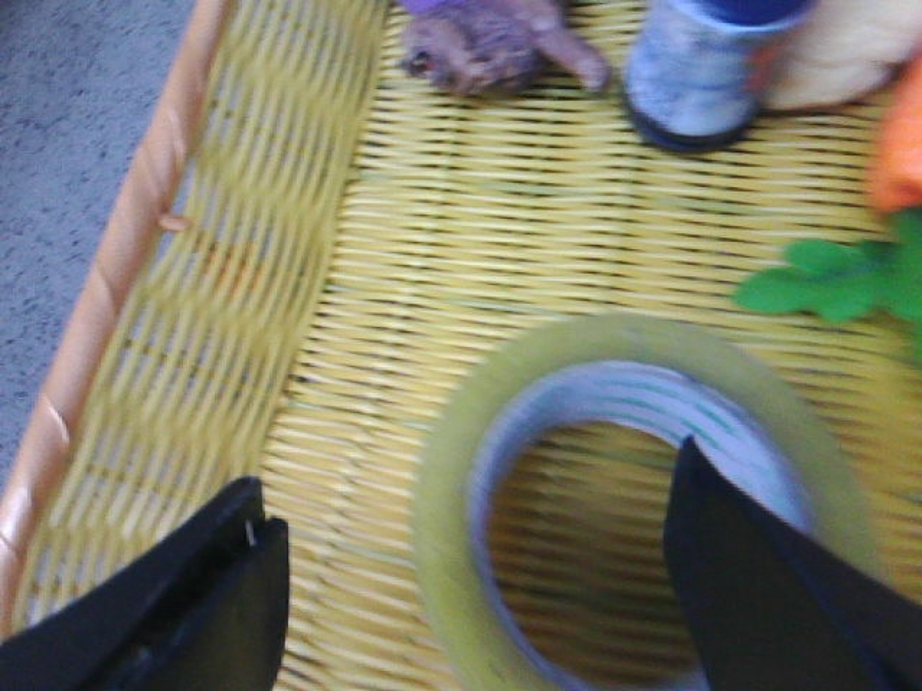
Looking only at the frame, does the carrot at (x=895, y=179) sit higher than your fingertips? yes
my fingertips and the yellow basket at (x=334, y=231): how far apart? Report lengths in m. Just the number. 0.182
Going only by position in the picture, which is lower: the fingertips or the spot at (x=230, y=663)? the spot at (x=230, y=663)
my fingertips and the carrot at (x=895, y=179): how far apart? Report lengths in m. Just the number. 0.191
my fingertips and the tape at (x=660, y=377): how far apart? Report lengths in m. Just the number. 0.098
